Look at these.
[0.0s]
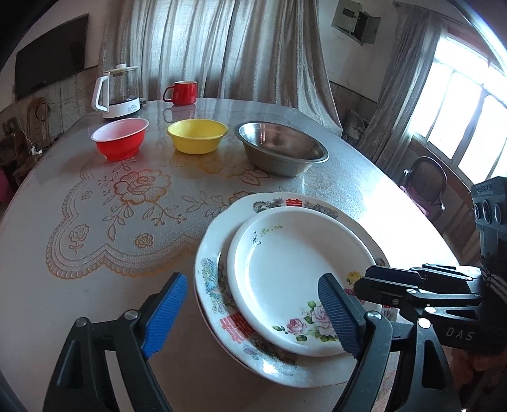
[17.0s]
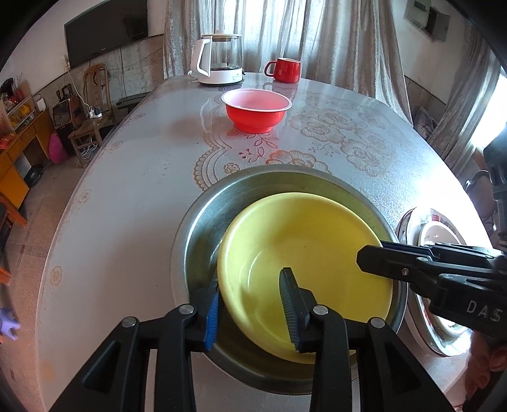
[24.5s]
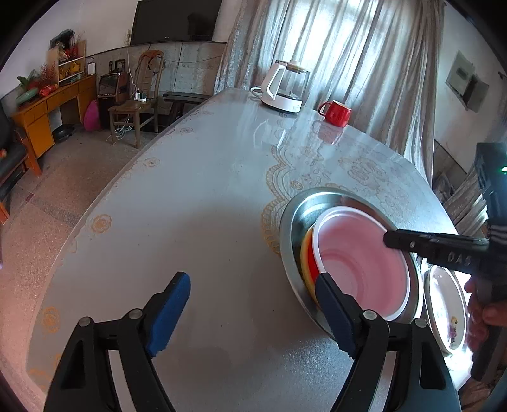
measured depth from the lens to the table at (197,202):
22 cm.
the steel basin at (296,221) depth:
17 cm.
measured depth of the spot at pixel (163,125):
182 cm.
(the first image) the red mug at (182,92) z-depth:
54 cm.
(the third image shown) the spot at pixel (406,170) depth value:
59 cm.
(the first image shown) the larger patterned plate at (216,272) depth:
14 cm.
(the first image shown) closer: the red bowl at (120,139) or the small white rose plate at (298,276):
The small white rose plate.
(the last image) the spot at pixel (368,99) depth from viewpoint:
129 cm.
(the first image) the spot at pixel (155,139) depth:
36 cm.
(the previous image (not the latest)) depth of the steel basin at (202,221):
13 cm.
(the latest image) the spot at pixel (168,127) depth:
32 cm.
